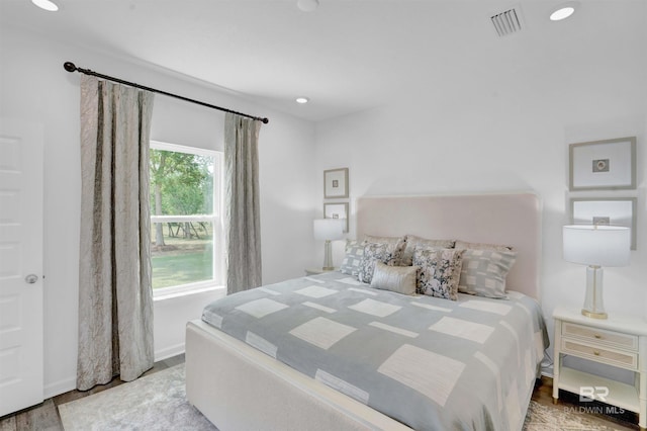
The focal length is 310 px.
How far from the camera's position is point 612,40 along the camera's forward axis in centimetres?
218

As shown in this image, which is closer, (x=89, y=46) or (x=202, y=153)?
(x=89, y=46)

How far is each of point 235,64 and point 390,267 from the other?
2.17 m

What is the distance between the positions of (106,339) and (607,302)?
3.84 meters

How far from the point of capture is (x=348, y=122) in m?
3.93

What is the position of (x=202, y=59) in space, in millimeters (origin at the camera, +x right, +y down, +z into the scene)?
(-996, -1288, 2516)

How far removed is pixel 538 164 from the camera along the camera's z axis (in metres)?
2.59

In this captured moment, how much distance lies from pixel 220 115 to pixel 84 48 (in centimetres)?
120

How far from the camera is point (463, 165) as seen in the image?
9.93ft

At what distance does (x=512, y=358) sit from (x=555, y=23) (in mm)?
2095

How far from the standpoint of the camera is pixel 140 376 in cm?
250

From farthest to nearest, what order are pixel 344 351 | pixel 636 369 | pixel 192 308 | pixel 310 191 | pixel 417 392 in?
1. pixel 310 191
2. pixel 192 308
3. pixel 636 369
4. pixel 344 351
5. pixel 417 392

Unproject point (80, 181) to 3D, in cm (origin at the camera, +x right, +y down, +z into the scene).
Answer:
(-189, -26, 237)

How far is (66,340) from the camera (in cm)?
232

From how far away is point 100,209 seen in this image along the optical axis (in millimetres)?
2387

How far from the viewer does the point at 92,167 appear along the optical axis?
2.34 meters

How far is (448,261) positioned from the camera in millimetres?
2420

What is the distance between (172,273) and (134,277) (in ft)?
1.76

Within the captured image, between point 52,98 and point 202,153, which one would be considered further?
point 202,153

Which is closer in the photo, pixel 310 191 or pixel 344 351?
pixel 344 351

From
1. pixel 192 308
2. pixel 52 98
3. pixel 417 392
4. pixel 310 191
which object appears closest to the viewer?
pixel 417 392

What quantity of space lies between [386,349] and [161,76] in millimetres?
2932

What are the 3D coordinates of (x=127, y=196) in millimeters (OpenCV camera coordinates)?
(-1605, -153, 2504)
